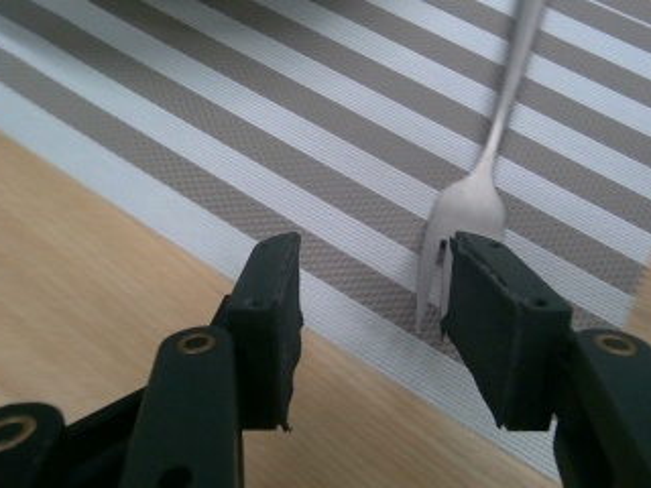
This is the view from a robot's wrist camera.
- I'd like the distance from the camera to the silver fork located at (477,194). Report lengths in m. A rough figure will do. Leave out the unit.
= 0.14
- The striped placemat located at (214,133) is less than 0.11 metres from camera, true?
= no
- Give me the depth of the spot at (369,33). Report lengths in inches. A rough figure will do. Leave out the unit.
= 6
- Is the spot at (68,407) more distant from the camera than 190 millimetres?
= no
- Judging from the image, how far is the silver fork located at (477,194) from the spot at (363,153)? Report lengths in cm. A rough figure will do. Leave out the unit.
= 4
